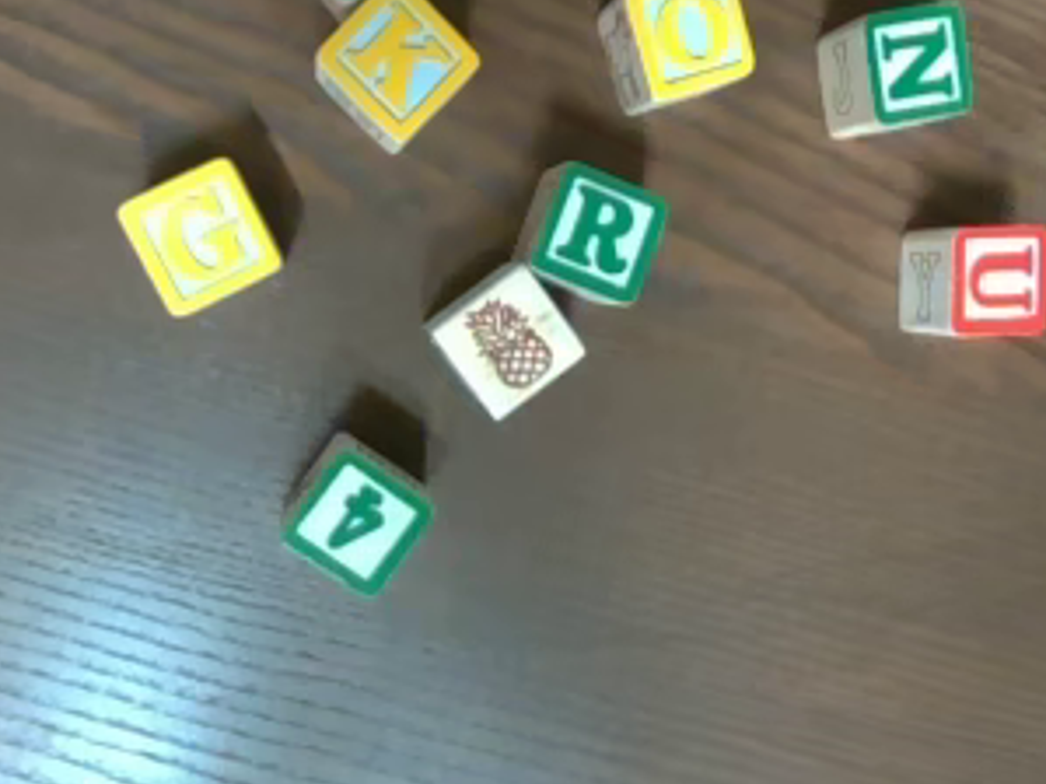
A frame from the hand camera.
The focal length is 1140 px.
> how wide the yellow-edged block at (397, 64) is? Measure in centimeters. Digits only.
3.2
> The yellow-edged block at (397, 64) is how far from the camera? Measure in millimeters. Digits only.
281
